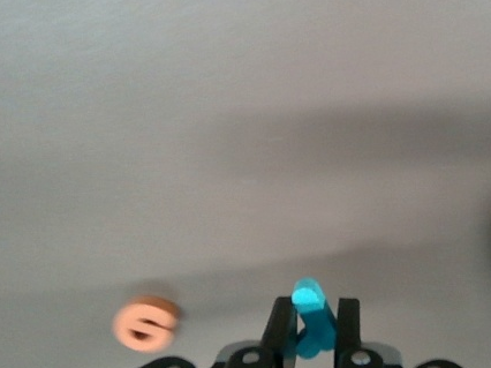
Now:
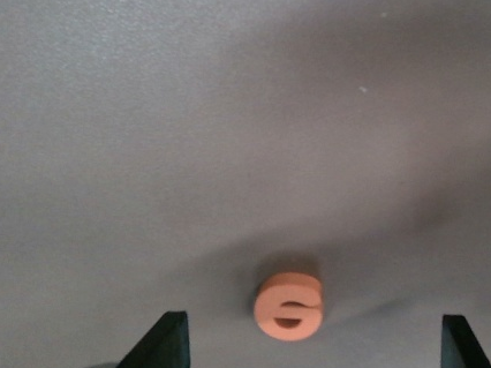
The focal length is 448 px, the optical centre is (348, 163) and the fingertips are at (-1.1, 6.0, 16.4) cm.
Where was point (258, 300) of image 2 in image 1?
[120, 312]
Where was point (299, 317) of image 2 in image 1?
[149, 333]
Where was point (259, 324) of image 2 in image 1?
[116, 332]
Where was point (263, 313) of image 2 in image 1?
[120, 322]
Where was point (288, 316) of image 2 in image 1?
[140, 330]
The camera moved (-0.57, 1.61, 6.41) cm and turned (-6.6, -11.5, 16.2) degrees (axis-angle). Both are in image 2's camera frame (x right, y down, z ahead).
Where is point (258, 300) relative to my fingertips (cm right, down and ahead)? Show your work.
Same point in image 1: (120, 312)
Lens distortion: small, but the point shifts too little to triangulate reliably
Depth by eye: about 16.3 cm
Right of the camera = (x - centre x) * depth / focal length = (258 - 348) * 16.3 / 448 = -3.3 cm
Down from the camera = (y - centre y) * depth / focal length = (300 - 163) * 16.3 / 448 = 5.0 cm
From the fingertips = (right, down, depth) - fingertips = (-3.3, 5.0, 16.3) - (-1.1, 6.0, 16.4) = (-2.2, -1.0, -0.1) cm
If I closed now, would that point be between the fingertips? maybe
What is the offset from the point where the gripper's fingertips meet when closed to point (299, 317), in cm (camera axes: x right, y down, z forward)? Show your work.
Same point in image 1: (149, 333)
Lens distortion: small, but the point shifts too little to triangulate reliably
Depth by eye: about 16.5 cm
Right of the camera = (x - centre x) * depth / focal length = (299 - 348) * 16.5 / 448 = -1.8 cm
Down from the camera = (y - centre y) * depth / focal length = (317 - 163) * 16.5 / 448 = 5.7 cm
From the fingertips = (right, down, depth) - fingertips = (-1.8, 5.7, 16.5) - (-1.1, 6.0, 16.4) = (-0.7, -0.3, 0.1) cm
If I closed now, would that point be between the fingertips? yes
